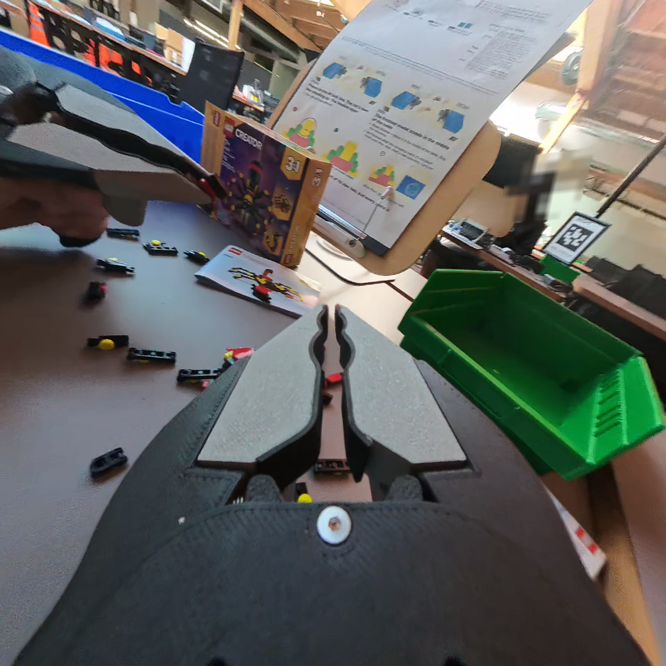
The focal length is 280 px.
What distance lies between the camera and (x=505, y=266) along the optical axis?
1.423 m

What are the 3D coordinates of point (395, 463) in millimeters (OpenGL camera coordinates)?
(15, -31, -65)

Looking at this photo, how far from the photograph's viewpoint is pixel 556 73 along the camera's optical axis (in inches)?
187.61

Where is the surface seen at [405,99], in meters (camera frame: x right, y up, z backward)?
(0.100, 0.322, -0.385)

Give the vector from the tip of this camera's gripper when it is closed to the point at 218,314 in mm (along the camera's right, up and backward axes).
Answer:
(-108, 4, -112)

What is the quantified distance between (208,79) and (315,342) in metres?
1.854

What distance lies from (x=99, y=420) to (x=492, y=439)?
192mm

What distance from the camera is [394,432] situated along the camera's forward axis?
0.233 ft

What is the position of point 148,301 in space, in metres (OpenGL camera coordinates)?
(-0.160, 0.027, -0.242)

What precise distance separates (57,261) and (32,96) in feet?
0.385

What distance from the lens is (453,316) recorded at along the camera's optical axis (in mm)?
421

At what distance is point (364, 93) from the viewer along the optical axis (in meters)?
0.405

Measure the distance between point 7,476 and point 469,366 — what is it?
318mm

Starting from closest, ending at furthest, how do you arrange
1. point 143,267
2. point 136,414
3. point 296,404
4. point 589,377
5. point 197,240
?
point 296,404 < point 136,414 < point 143,267 < point 197,240 < point 589,377

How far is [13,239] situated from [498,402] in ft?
1.478

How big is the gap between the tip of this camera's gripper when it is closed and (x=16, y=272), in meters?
0.248

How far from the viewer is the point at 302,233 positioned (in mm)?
380

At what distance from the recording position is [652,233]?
4319 millimetres

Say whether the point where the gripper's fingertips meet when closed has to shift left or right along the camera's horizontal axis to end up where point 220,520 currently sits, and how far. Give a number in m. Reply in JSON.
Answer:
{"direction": "left", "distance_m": 0.020}

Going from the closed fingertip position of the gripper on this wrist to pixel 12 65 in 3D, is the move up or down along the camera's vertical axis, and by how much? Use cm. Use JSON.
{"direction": "up", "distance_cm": 14.6}

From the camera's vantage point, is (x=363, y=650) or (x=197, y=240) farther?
(x=197, y=240)

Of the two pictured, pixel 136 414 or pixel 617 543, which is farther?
pixel 617 543

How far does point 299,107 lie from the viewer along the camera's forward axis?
43.8 cm

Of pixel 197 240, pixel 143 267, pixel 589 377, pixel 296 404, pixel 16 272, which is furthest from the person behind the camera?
pixel 589 377

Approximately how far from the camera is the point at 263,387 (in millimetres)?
84

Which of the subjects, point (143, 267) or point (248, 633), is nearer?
point (248, 633)

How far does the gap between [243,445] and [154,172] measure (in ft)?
0.643
